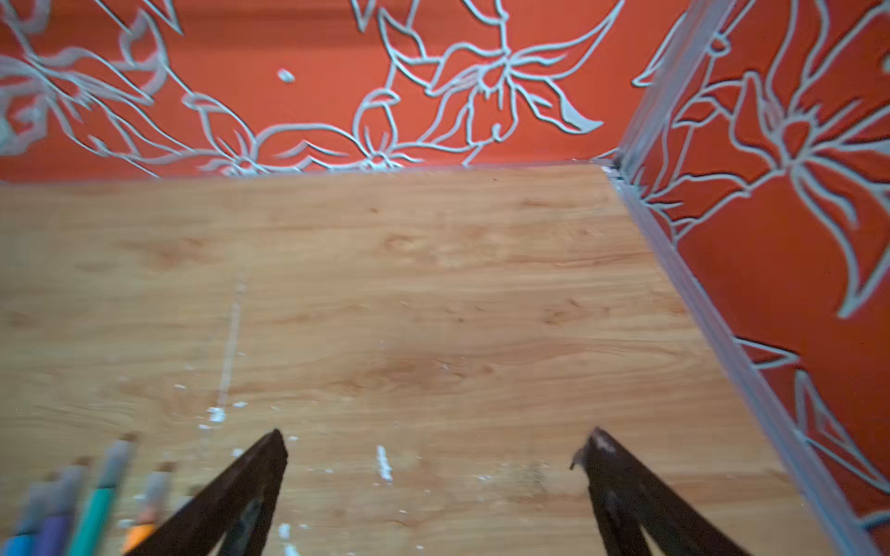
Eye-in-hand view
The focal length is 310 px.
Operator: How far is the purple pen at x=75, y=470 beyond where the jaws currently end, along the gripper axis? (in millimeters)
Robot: 116 millimeters in the pointing direction.
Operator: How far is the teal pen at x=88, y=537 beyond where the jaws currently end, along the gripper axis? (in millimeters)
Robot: 73 millimeters in the pointing direction.
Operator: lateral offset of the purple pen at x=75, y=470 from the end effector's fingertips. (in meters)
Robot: Best guess: 0.321 meters left.
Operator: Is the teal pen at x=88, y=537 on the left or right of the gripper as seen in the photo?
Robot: I'm going with left.
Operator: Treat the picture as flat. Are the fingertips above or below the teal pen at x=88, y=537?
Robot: In the picture, the fingertips are above the teal pen at x=88, y=537.
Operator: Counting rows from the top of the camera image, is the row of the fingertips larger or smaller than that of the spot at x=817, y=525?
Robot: The row number is smaller for the fingertips.
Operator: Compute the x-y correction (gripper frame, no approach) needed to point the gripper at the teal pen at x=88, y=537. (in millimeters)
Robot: Go 275 millimeters left and 205 millimeters down.
